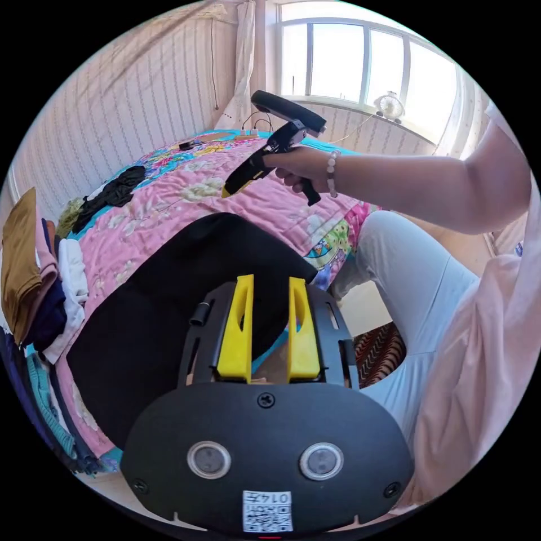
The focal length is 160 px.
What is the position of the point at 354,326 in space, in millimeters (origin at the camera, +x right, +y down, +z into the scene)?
(429, 260, 744)

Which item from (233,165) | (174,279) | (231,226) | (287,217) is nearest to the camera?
(174,279)

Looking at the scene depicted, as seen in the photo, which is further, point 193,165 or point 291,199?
point 193,165

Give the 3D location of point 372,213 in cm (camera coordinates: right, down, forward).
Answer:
(30.6, -19.0, 40.7)

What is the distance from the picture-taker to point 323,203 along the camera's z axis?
406mm

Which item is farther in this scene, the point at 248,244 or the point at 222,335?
the point at 248,244

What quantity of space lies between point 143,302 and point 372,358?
470mm

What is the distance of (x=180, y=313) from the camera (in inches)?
8.12

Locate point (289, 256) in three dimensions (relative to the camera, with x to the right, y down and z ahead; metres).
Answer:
(0.030, -0.034, 0.273)

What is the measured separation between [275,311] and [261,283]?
1.85 inches

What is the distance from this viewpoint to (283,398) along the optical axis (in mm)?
46

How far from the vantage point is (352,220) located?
0.420m

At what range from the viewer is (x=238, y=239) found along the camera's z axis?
28.1 cm

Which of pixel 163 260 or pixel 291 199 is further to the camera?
pixel 291 199

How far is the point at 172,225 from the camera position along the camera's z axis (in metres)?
0.376

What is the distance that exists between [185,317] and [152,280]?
0.094 metres

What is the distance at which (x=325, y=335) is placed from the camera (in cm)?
7.6

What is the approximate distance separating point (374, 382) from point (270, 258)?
313mm

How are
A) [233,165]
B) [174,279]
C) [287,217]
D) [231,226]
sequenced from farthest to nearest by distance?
[233,165] > [287,217] > [231,226] > [174,279]

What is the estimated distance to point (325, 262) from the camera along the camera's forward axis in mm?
360

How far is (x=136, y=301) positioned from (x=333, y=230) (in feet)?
1.476

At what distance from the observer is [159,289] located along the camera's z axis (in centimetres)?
21.8
